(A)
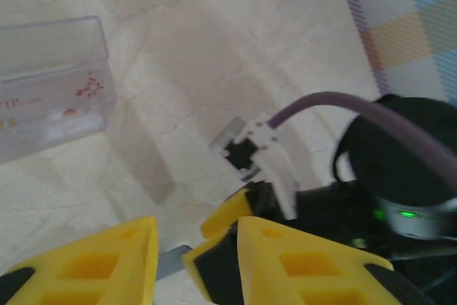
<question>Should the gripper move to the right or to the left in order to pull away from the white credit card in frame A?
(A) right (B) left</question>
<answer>A</answer>
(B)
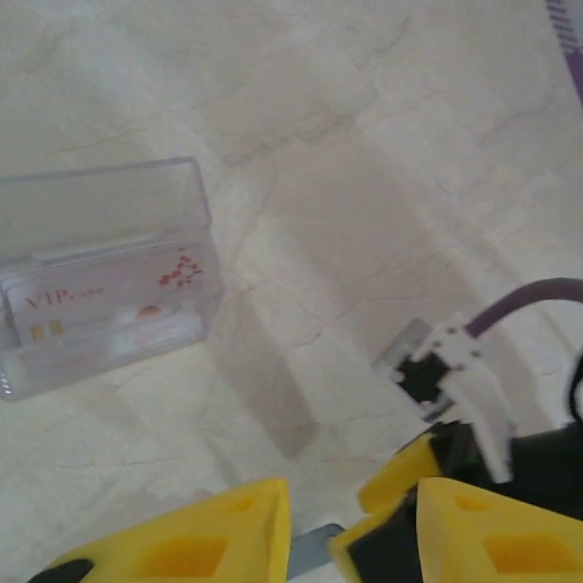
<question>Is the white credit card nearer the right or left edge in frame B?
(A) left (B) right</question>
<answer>A</answer>
